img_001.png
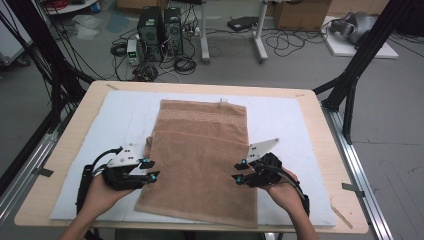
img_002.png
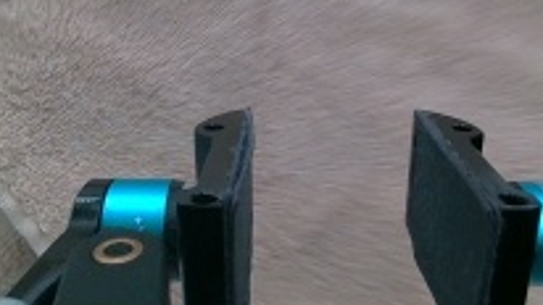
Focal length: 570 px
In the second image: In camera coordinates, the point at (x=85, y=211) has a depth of three inches.
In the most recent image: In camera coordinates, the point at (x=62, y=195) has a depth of eight inches.
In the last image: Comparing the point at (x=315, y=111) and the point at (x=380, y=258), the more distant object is the point at (x=315, y=111).
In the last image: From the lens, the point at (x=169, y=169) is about eight inches away.
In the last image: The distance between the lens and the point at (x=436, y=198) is four inches.
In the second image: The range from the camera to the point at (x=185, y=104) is eight inches.
